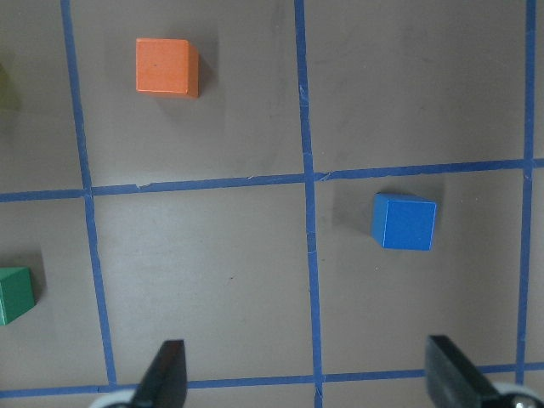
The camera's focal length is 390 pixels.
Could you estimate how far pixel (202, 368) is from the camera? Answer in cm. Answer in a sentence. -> In camera coordinates, pixel (202, 368) has a depth of 46.4 centimeters.
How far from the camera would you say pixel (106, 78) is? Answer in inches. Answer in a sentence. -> Relative to the camera, pixel (106, 78) sits at a depth of 16.4 inches.
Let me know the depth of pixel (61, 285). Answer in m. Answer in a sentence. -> Pixel (61, 285) sits 0.451 meters from the camera.
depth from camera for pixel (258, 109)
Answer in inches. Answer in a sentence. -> The depth of pixel (258, 109) is 16.5 inches.
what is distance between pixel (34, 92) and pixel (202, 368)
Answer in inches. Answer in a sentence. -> The straight-line distance between pixel (34, 92) and pixel (202, 368) is 14.2 inches.
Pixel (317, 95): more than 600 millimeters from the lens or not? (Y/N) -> N
